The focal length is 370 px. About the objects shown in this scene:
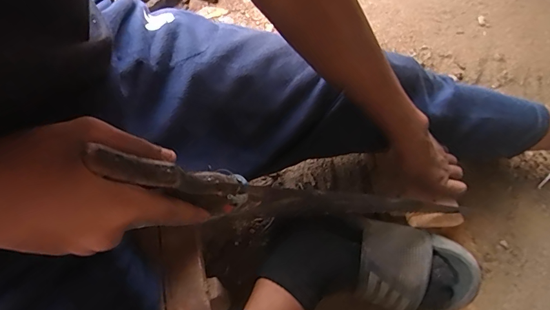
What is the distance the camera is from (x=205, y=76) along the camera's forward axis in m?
0.37

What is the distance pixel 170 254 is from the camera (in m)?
0.37

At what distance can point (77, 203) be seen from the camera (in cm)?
19.9

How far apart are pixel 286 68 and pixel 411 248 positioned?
0.26 meters

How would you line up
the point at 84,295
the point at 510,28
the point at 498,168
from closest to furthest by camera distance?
1. the point at 84,295
2. the point at 498,168
3. the point at 510,28

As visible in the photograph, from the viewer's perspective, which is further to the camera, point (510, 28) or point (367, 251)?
point (510, 28)

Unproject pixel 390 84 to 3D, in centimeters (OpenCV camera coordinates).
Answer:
(11.6, -7.0, 36.7)

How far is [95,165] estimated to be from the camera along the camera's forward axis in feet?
0.67

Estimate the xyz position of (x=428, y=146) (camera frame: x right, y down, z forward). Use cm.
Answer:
(17.7, -0.9, 42.0)

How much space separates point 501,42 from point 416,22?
18.9 cm

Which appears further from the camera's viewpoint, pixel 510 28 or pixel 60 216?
pixel 510 28

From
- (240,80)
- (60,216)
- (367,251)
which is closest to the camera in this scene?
(60,216)

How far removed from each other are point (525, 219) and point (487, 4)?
0.51 metres

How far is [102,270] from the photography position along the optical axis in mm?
278

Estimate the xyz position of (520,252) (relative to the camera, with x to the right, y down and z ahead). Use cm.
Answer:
(36.7, 14.6, 54.5)

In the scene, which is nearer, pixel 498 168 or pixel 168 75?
pixel 168 75

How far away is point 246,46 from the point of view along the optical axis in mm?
399

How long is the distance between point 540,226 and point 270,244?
1.386 ft

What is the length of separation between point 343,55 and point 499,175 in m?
0.40

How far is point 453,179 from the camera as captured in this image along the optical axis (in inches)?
18.59

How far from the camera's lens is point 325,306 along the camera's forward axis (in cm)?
50.7

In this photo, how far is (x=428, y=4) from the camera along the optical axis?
0.86 m

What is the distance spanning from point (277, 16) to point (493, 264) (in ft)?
1.59
